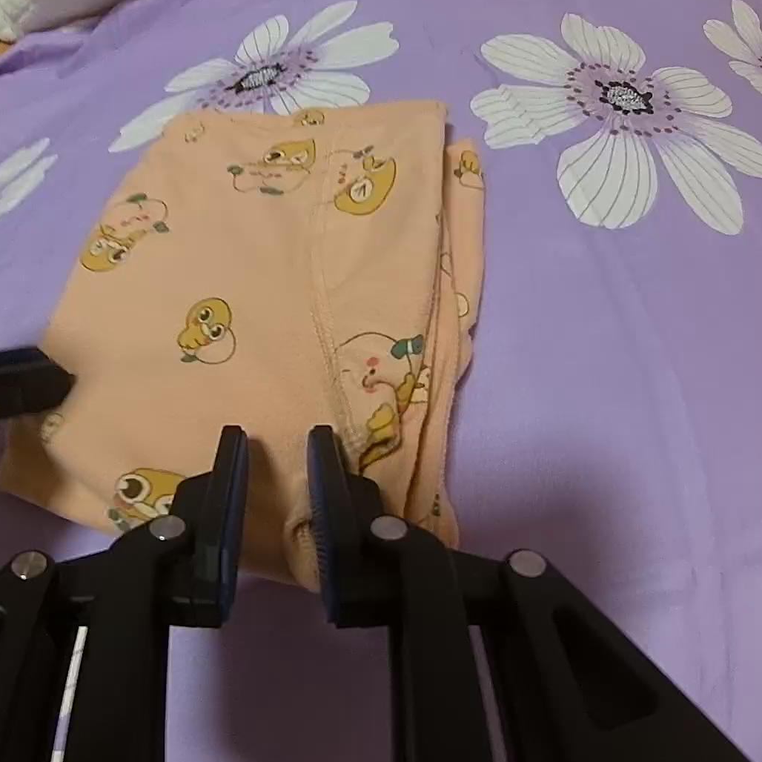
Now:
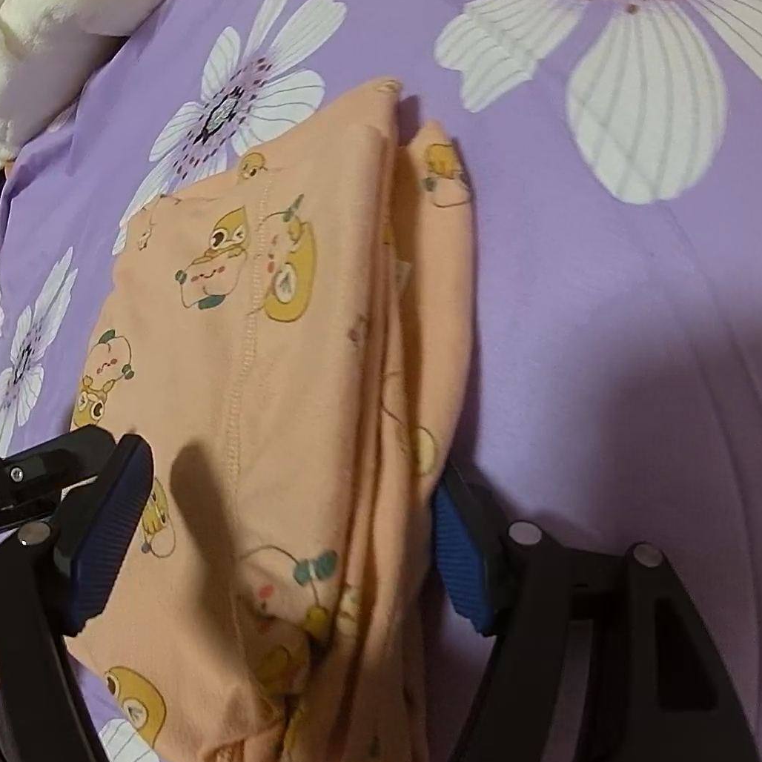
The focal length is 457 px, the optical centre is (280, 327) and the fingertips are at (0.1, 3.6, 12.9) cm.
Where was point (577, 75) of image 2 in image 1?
[569, 152]
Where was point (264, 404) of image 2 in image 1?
[347, 253]
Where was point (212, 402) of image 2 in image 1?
[280, 250]
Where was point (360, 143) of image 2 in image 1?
[437, 124]
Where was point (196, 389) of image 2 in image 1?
[260, 240]
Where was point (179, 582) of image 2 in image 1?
[237, 381]
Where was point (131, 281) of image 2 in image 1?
[173, 162]
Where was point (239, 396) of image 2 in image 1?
[314, 250]
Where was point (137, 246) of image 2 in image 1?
[184, 138]
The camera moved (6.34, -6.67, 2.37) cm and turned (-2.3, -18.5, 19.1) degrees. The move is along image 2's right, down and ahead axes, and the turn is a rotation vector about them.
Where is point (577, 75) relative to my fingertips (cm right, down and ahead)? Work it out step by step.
Match in image 1: (569, 152)
Lens distortion: large, but it mostly cancels out here
Corrected for the turn = (569, 152) rotated by (2.3, 18.5, -19.1) degrees = (732, -69)
Disparity in x = 732 − 577 = 155 px
Pixels from centre = 732 − 280 = 452 px
Depth = (focal length × move right − pixels from centre × move ahead) ÷ disparity = (457 × 6.34 − 452 × 2.37) ÷ 155 = (2897.38 − 1071.24) ÷ 155 = 1826.14 ÷ 155 = 11.8 cm
Right of the camera ≈ 10.6 cm
Down from the camera ≈ -9.0 cm
Offset = (right, down, depth) − fingertips = (10.6, -9.0, 11.8) − (0.1, 3.6, 12.9) = (10.5, -12.6, -1.1) cm
Is that point where the fingertips would close? no
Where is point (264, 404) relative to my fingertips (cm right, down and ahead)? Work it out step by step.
Match in image 1: (347, 253)
Lens distortion: small
Corrected for the turn = (347, 253) rotated by (2.3, 18.5, -19.1) degrees = (474, 180)
Disparity in y = 180 − 404 = -224 px
Pixels from centre = 180 − 327 = -147 px
Depth = (focal length × move down − pixels from centre × move ahead) ÷ disparity = (457 × (-6.67) − (-147) × 2.37) ÷ (-224) = (-3048.19 − (-348.39)) ÷ (-224) = -2699.8 ÷ (-224) = 12.1 cm
Right of the camera = (x − centre x) × depth ÷ focal length = (264 − 280) × 12.1 ÷ 457 = -0.4 cm
Down from the camera = (y − centre y) × depth ÷ focal length = (404 − 327) × 12.1 ÷ 457 = 2.0 cm
Offset = (right, down, depth) − fingertips = (-0.4, 2.0, 12.1) − (0.1, 3.6, 12.9) = (-0.5, -1.6, -0.8) cm
Is that point where the fingertips would close? maybe
